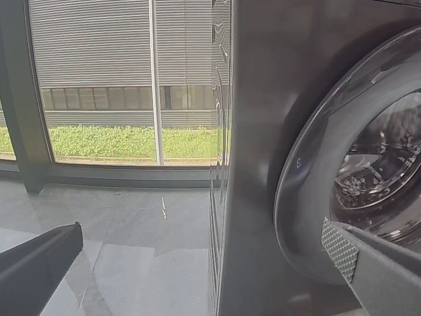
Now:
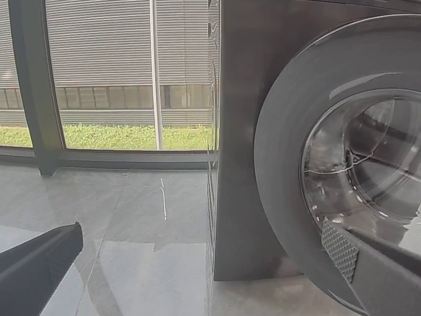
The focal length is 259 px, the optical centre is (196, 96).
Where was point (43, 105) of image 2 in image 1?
[26, 112]
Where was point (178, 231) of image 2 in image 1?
[177, 263]
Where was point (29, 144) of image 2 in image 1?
[13, 155]
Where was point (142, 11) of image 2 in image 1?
[142, 11]
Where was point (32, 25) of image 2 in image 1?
[13, 28]
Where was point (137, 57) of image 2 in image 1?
[136, 59]
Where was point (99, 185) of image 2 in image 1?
[90, 205]
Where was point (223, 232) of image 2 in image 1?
[231, 284]
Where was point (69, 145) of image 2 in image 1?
[58, 158]
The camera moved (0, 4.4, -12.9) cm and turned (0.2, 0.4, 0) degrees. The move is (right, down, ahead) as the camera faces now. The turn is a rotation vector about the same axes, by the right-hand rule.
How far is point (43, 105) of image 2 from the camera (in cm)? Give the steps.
Match in image 1: (26, 112)
Lens distortion: too large to triangulate
Depth by eye ≈ 105.4 cm
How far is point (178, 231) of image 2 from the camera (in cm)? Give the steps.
Match in image 1: (177, 263)
Lens distortion: too large to triangulate
Depth by eye ≈ 81.8 cm
